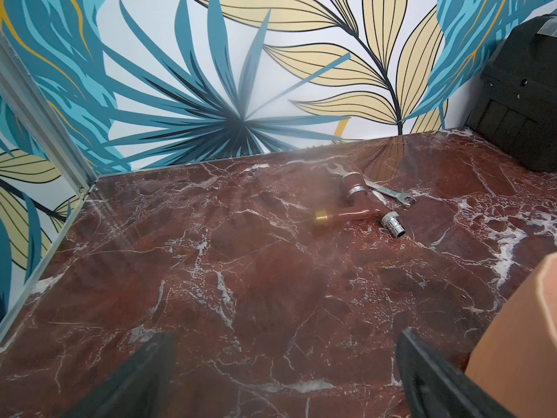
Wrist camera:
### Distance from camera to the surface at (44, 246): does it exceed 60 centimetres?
no

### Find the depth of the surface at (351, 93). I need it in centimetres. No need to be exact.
46 centimetres, roughly.

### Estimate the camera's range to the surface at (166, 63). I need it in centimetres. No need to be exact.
Its depth is about 38 centimetres.

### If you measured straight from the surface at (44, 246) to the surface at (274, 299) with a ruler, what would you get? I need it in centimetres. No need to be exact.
Looks like 39 centimetres.

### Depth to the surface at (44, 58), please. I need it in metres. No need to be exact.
The camera is 0.35 metres from the surface at (44, 58).

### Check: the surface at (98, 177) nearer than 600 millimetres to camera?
yes

